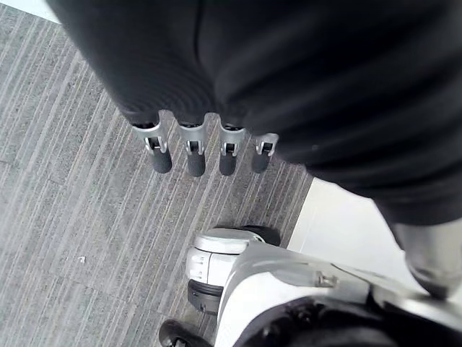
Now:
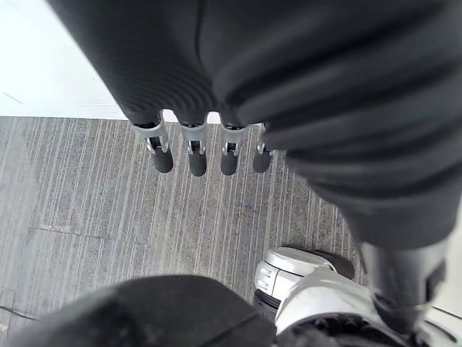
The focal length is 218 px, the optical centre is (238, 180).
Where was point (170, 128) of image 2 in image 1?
hidden
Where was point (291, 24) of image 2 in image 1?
on the gripper
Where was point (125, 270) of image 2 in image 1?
[30, 207]
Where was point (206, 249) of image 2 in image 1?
[131, 206]
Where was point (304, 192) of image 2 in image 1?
[247, 175]
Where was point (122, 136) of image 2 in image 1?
[59, 49]
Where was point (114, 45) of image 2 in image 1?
on the gripper
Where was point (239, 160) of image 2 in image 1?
hidden
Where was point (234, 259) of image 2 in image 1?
[159, 223]
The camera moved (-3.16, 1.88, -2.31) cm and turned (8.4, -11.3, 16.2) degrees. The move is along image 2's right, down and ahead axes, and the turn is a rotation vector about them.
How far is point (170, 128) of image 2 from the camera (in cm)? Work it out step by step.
Same point in image 1: hidden, so can't triangulate
Depth ≈ 67.7 cm
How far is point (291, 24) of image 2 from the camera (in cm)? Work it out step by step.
Same point in image 1: it moves with the camera, so can't triangulate
Depth ≈ 4.5 cm
